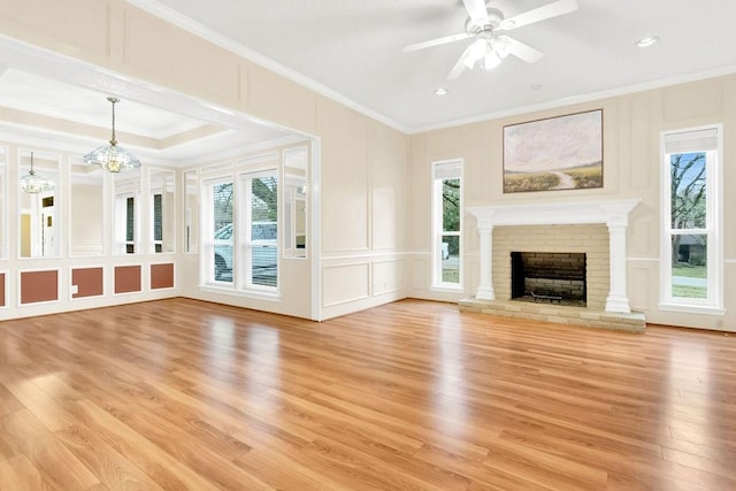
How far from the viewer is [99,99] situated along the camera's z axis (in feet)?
15.9

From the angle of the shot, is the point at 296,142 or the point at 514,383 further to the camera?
the point at 296,142

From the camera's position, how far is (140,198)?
695cm

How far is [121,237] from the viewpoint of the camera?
276 inches

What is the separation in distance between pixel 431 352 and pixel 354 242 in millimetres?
2352

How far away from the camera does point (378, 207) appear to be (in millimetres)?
6105

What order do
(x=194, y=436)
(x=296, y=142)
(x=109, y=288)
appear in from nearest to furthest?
1. (x=194, y=436)
2. (x=296, y=142)
3. (x=109, y=288)

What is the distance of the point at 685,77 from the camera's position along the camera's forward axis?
450cm

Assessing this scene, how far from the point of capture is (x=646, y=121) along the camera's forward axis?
477cm

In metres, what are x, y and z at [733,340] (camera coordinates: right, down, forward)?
(3.91, 1.02, 4.03)

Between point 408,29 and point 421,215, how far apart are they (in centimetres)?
358

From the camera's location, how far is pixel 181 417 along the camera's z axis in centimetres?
234

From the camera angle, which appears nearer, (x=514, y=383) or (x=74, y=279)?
(x=514, y=383)

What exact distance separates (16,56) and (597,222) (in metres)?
6.08

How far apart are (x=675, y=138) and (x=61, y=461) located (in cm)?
648

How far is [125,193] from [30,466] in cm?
619

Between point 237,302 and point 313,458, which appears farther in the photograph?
point 237,302

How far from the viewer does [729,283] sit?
171 inches

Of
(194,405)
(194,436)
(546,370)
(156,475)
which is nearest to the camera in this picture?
(156,475)

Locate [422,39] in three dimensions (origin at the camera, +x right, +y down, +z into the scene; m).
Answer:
(0.53, -2.00, 3.66)

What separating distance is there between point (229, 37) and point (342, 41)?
107 cm

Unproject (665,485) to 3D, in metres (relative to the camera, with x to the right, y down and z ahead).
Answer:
(1.33, 1.08, 1.68)

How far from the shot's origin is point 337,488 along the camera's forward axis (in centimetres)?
168
